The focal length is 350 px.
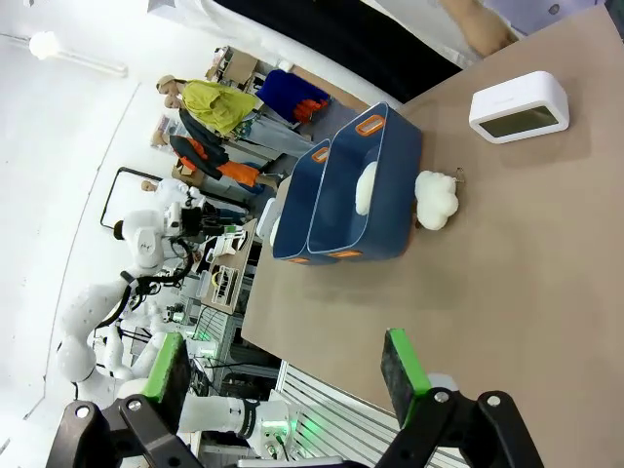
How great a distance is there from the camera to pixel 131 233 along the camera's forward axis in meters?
0.924

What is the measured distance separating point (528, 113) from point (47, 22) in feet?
17.542

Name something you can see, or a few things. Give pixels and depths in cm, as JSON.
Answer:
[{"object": "lamp", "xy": [45, 45], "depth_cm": 330.0}]

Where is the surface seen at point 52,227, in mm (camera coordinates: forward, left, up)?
(3775, 3446, 176)

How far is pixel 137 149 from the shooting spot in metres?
4.555

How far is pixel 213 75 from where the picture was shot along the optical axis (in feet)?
11.696

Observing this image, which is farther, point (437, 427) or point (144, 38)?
point (144, 38)

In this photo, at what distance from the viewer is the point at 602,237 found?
28.1cm

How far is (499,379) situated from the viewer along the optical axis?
0.346 meters

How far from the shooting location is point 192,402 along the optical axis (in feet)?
3.010

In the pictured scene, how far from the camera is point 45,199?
3753 mm

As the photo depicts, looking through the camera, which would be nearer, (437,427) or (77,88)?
(437,427)

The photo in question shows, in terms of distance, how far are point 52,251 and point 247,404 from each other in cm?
422.9

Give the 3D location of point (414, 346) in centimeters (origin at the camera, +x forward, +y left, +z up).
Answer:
(48.3, -14.8, -15.3)

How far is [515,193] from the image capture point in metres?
0.406

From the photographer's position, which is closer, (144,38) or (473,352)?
(473,352)

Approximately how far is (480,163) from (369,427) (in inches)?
23.23

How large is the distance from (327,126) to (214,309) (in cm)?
205.7
